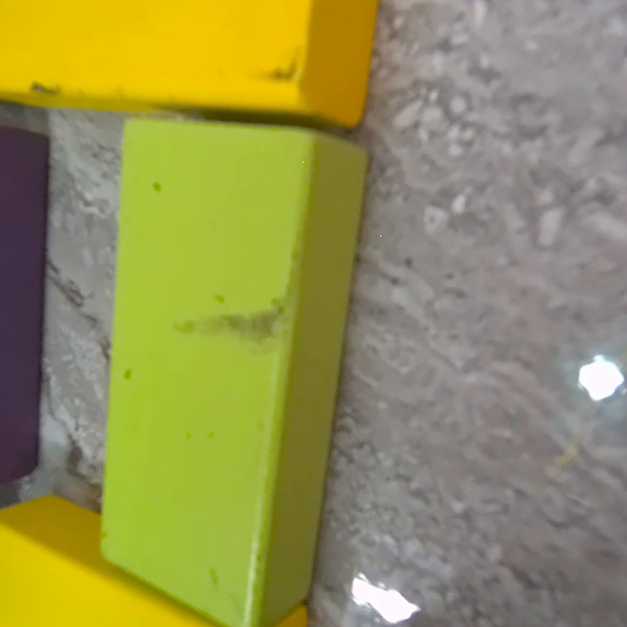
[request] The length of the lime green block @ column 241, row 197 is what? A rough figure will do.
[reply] 6 cm
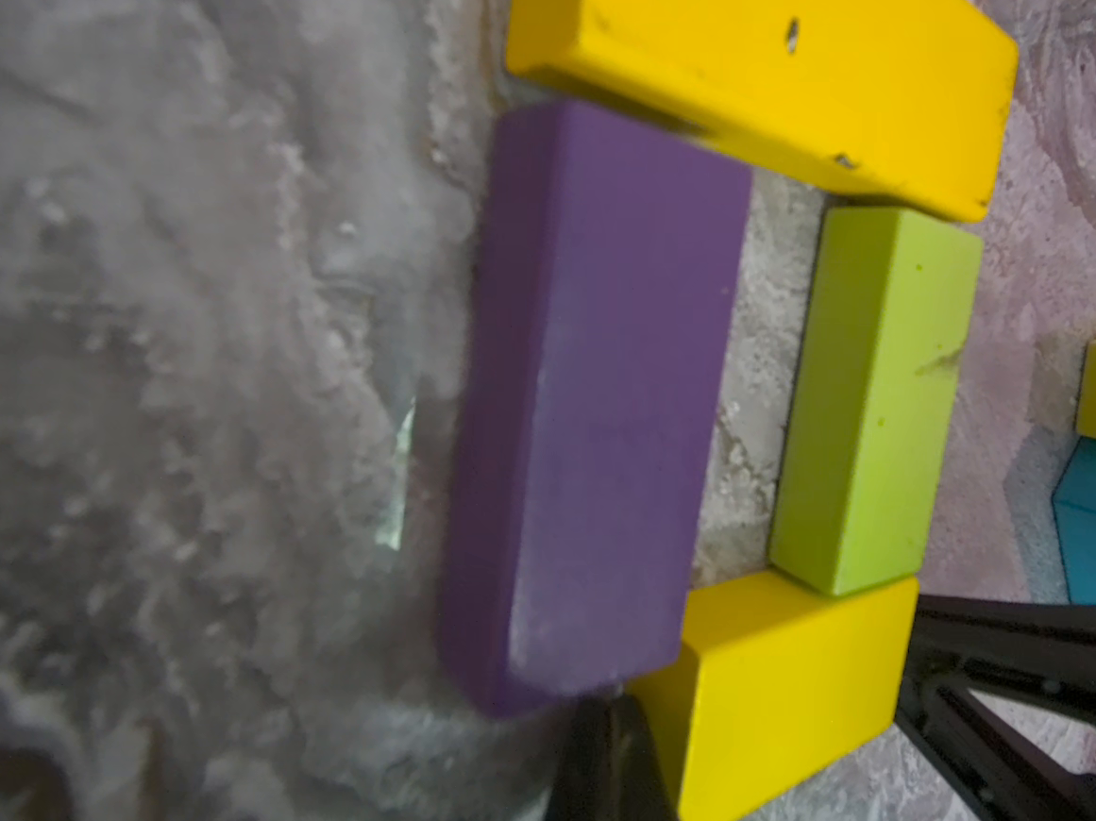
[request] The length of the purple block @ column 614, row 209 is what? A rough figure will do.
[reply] 6 cm
